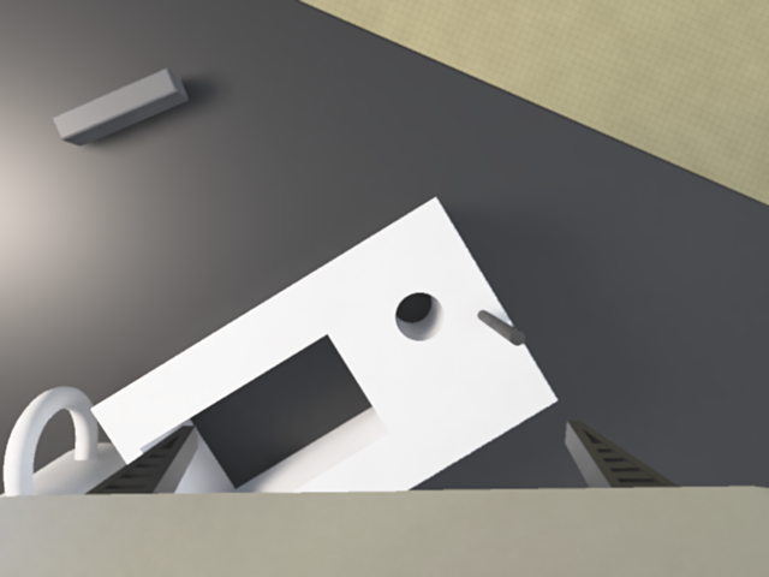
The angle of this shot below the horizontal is 86 degrees.
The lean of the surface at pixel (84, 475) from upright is 1 degree.
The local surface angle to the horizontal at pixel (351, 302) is 0 degrees.
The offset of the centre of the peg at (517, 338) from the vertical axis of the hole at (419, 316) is 2.7 cm.
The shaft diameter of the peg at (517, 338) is 0.5 cm.
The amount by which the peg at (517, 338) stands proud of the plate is 6.4 cm.
